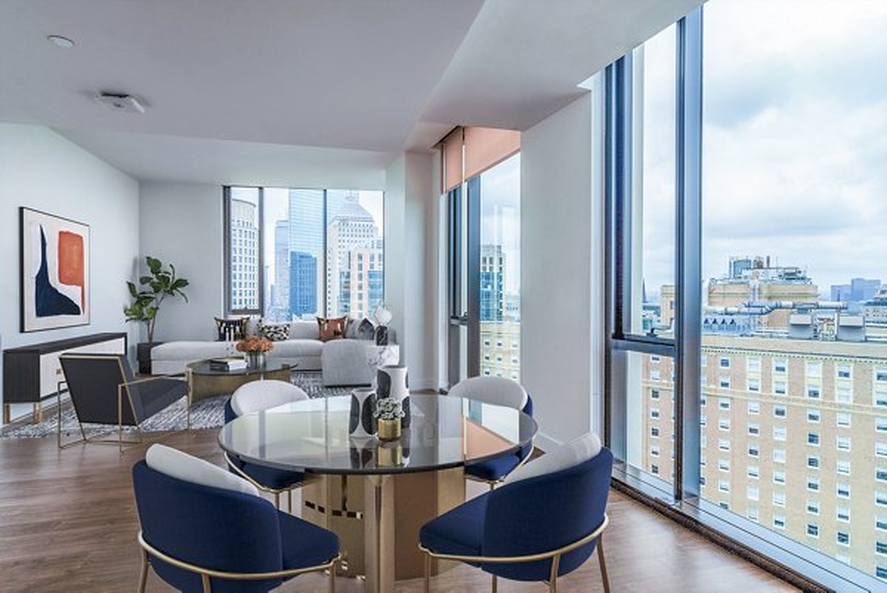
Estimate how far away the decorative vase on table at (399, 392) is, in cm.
202.3
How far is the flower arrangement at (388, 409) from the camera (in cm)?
190.2
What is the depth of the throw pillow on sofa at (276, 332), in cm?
667.4
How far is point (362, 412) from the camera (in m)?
1.952
